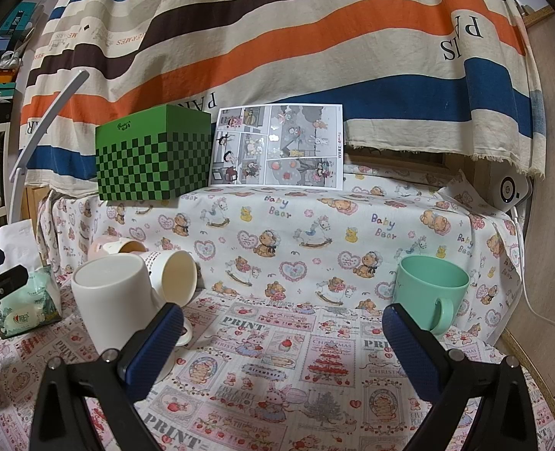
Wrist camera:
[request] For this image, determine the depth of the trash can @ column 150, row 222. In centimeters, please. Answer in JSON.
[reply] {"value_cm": null}
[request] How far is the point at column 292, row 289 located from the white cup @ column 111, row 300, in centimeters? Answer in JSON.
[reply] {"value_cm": 23.4}
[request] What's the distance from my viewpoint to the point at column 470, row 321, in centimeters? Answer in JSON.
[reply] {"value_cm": 25.8}
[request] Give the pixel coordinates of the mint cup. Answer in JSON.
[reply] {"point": [431, 288]}
